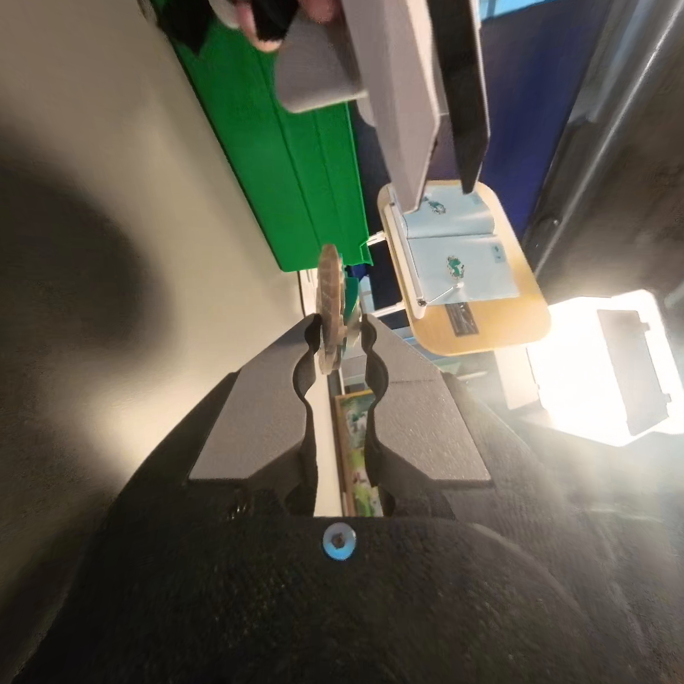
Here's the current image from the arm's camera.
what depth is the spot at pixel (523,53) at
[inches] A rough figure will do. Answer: 41
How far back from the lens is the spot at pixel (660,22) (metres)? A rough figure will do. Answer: 1.59
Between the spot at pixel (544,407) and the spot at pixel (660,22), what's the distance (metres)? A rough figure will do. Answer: 2.51
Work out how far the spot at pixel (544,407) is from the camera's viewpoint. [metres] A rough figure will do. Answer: 0.64
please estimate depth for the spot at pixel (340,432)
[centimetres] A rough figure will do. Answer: 46
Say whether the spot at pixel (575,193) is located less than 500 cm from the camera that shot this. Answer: Yep
